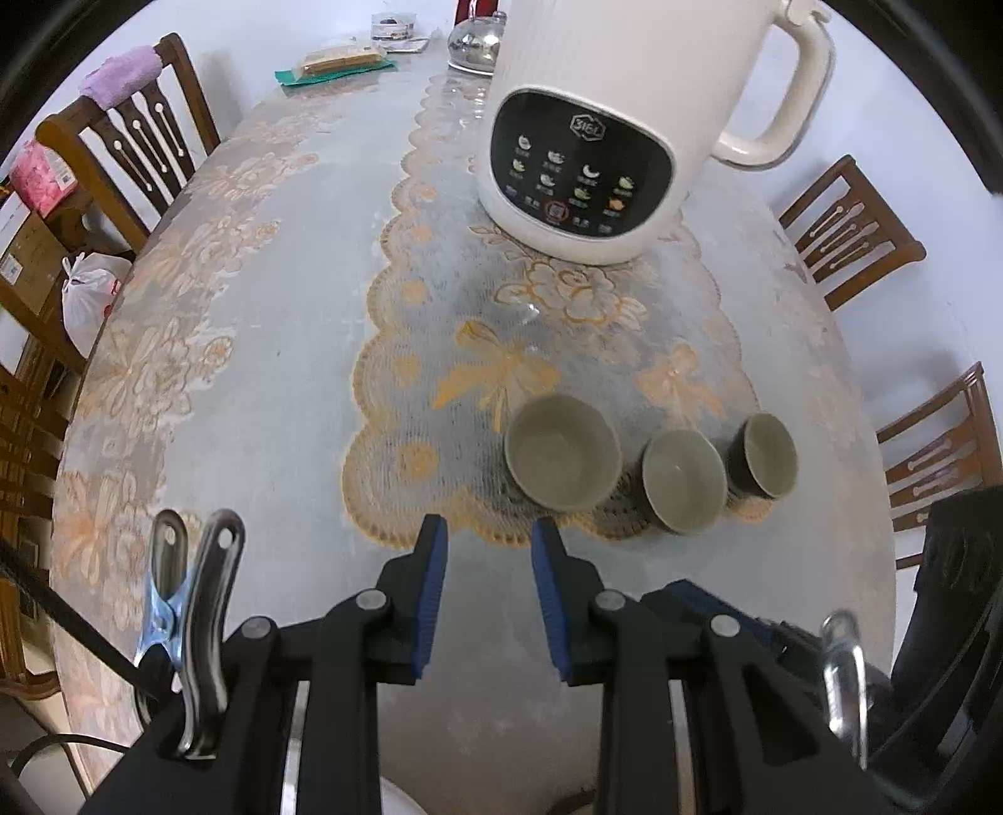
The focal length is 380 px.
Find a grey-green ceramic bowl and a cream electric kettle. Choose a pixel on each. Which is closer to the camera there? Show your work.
Grey-green ceramic bowl: at (562, 451), depth ~ 19.8 cm
Cream electric kettle: at (603, 117), depth ~ 14.6 cm
Compare the depths: 14.6 < 19.8
Closer to the camera: cream electric kettle
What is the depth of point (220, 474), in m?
0.178
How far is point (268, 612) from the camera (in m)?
0.158
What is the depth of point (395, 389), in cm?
21.2
